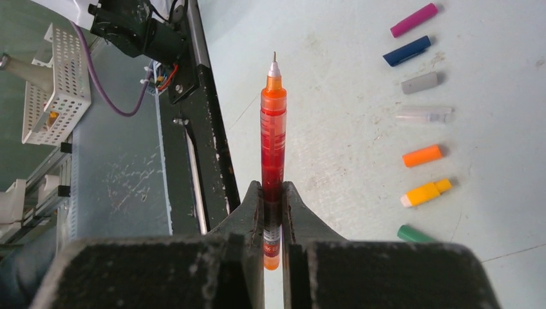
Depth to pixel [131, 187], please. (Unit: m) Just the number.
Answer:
0.519
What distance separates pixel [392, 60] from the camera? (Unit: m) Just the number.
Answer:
0.271
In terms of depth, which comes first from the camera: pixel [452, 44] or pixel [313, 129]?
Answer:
pixel [452, 44]
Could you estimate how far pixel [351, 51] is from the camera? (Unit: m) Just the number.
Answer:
0.309
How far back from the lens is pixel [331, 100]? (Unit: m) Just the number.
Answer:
0.313
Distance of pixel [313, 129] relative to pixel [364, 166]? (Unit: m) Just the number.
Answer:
0.074
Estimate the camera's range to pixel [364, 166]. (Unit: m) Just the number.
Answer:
0.277
